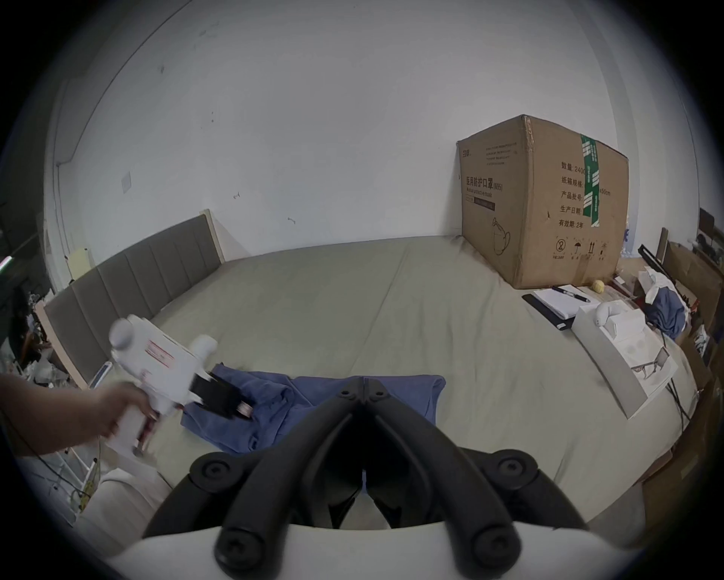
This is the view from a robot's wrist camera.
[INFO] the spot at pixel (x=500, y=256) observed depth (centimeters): 62.5
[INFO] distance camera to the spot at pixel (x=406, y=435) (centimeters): 6.2
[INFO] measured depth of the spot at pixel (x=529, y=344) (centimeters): 34.7
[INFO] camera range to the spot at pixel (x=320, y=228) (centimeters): 113.0
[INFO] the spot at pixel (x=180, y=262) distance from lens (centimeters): 88.6
